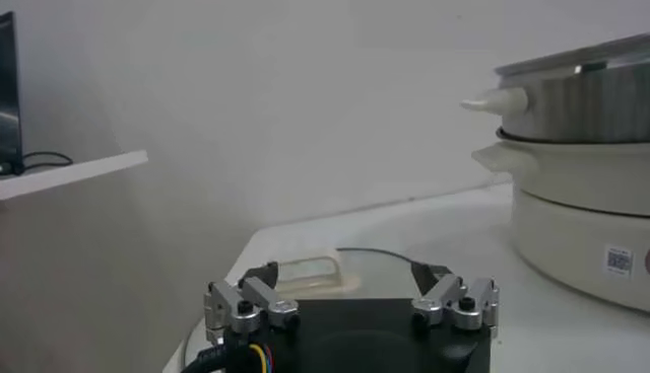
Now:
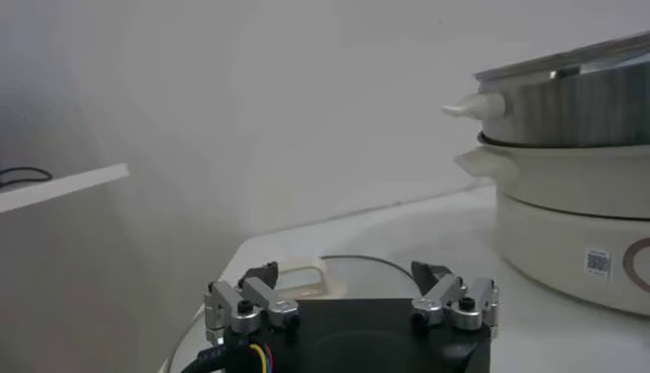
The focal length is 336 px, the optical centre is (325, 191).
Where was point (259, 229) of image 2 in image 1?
[271, 220]
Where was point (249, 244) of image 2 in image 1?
[261, 235]
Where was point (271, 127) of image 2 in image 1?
[286, 119]
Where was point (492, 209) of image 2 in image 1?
[508, 205]
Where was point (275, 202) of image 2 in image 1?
[288, 194]
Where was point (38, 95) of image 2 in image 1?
[60, 83]
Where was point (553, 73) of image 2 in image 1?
[577, 68]
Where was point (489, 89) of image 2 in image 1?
[510, 84]
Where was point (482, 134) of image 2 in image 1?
[501, 129]
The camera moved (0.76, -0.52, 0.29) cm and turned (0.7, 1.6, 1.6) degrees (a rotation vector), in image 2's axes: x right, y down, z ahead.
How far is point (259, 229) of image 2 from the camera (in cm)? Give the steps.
Same point in image 1: (271, 220)
Lens distortion: small
With the camera's turn undone = (271, 220) rotated by (-0.7, -1.6, -1.6) degrees = (262, 226)
Parallax in x = 262 − 259 = 3 px, too small to triangulate
Depth ≈ 70.3 cm
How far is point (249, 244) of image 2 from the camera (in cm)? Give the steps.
Same point in image 1: (261, 235)
Lens distortion: small
With the camera's turn undone = (261, 235) rotated by (-0.7, -1.6, -1.6) degrees = (252, 241)
Parallax in x = 252 − 249 = 3 px, too small to triangulate
Depth ≈ 65.6 cm
